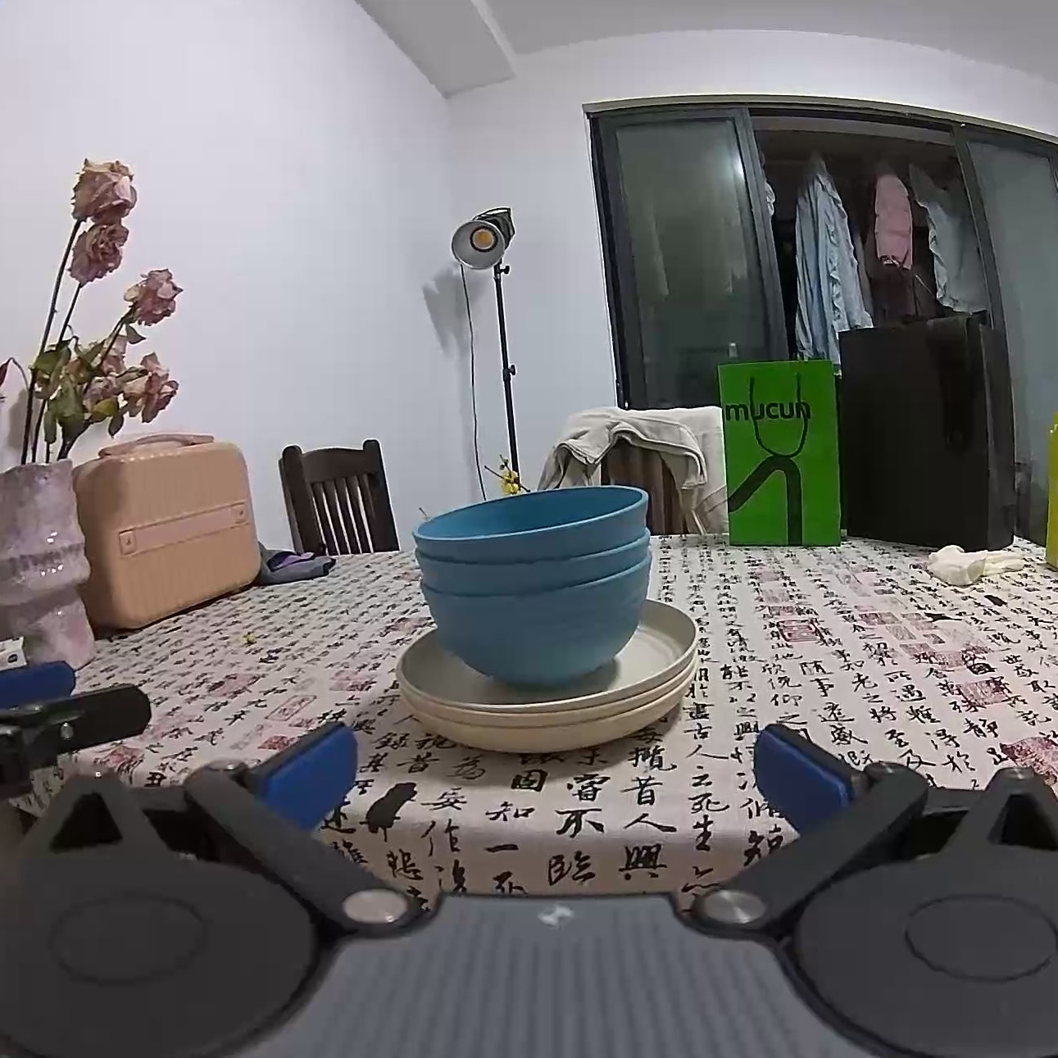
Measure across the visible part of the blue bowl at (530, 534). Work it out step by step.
Actual span ~ 13.6 cm
Edges: (415, 538), (645, 515)
Apparent span = sqrt((645 - 415)**2 + (538 - 515)**2) = 231 px
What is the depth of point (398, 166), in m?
1.739
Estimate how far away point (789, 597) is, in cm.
60.6
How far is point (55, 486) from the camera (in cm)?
51.4
